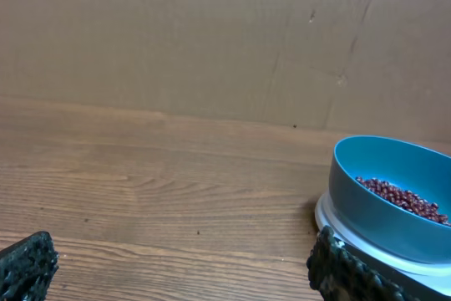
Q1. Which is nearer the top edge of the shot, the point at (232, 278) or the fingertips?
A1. The fingertips are closer to the top edge than the point at (232, 278).

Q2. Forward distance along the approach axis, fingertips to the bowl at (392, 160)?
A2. Looks like 24.4 cm.

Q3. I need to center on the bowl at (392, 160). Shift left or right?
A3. Hmm, right.

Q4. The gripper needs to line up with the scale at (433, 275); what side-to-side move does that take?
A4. It comes to 23.9 cm to the right.

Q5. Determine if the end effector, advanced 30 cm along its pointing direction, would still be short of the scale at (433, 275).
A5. No

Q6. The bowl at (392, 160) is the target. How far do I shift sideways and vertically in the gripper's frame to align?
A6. It's 27.1 cm to the right and 9.5 cm down in the gripper's frame.

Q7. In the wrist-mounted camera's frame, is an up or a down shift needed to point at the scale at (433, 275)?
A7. Go down to aim at the scale at (433, 275).

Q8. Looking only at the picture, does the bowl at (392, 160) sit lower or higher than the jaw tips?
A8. The bowl at (392, 160) is higher in the picture.

